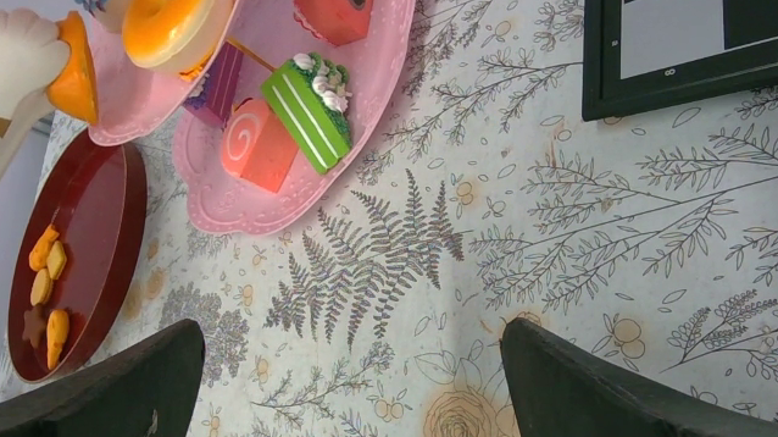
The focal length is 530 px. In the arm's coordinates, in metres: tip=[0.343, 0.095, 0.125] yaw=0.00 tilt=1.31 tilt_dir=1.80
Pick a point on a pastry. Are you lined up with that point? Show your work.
Pastry: pixel (74, 71)
Spot straight below the gripper: (533, 375)
Gap right in the image ≈ -0.174 m
Gap up in the image ≈ 0.168 m
Image right, in the arm's axes = (cos(yaw), sin(yaw)) = (cos(0.00), sin(0.00)) = (1.000, 0.000)
Image up, in the arm's axes = (-sin(yaw), cos(yaw)) = (0.000, 1.000)
Move = gap right × image right + gap up × image up = -0.174 × (1.000, 0.000) + 0.168 × (0.000, 1.000) = (-0.174, 0.168) m
Target = tip + move = (0.343, 0.095) + (-0.174, 0.168) = (0.169, 0.263) m
Length of the move = √((-0.174)² + 0.168²) = 0.242 m
Lined up (within 0.02 m)? 0.242 ≥ 0.02, so no
